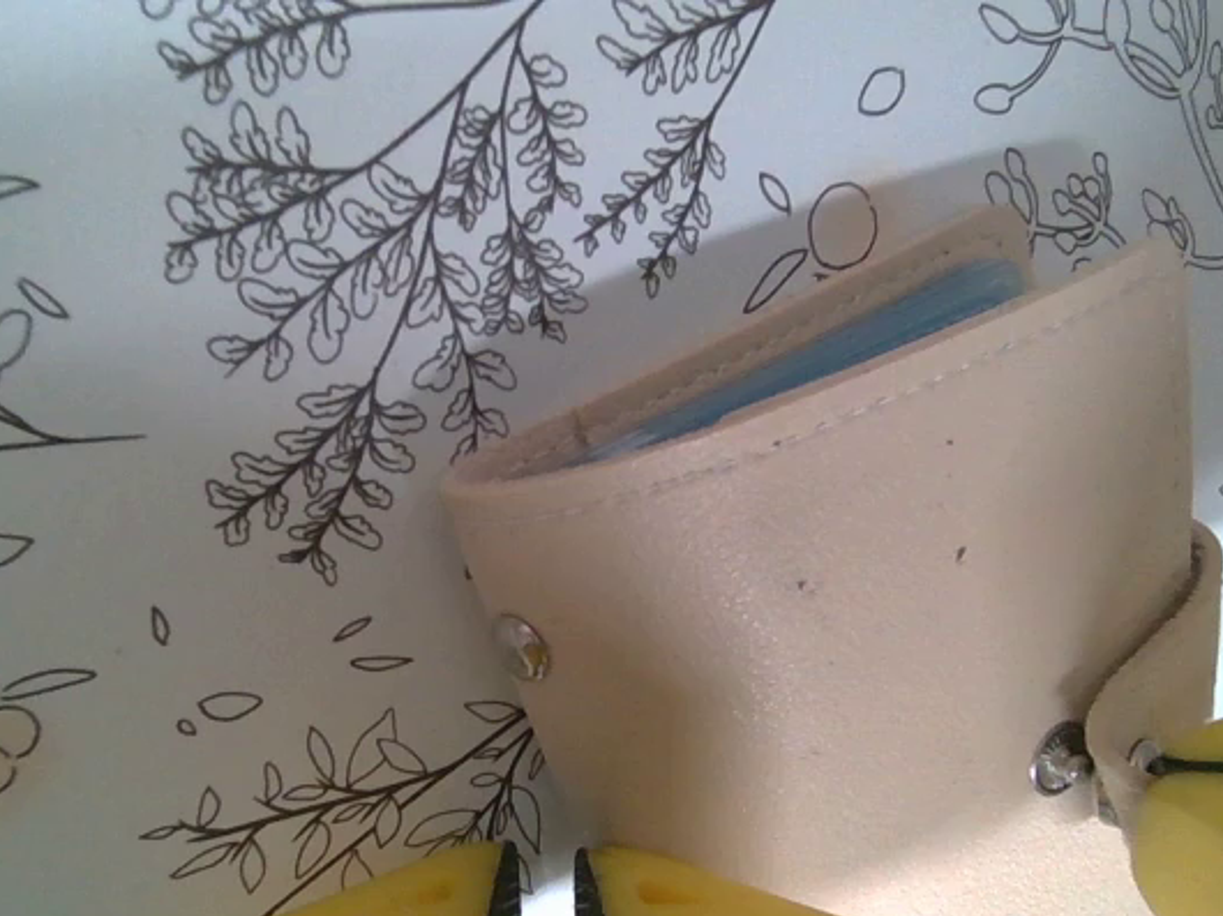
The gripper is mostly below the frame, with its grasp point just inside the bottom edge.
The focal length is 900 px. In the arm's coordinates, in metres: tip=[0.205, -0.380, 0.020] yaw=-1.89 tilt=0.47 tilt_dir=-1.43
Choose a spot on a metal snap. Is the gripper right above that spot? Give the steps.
Metal snap: pixel (524, 647)
Spot straight below the gripper: (532, 858)
Offset right in the image ≈ -0.005 m
Offset up in the image ≈ 0.029 m
Image right, in the arm's axes = (cos(yaw), sin(yaw)) = (cos(-1.89), sin(-1.89)) = (-0.314, -0.949)
Image up, in the arm's axes = (-sin(yaw), cos(yaw)) = (0.949, -0.314)
Move = offset right × image right + offset up × image up = -0.005 × (-0.314, -0.949) + 0.029 × (0.949, -0.314) = (0.029, -0.004) m
Target = tip + move = (0.205, -0.380) + (0.029, -0.004) = (0.234, -0.384) m
Distance to move = √(0.029² + (-0.004)²) = 0.029 m
Lined up (within 0.02 m)? 0.029 ≥ 0.02, so no
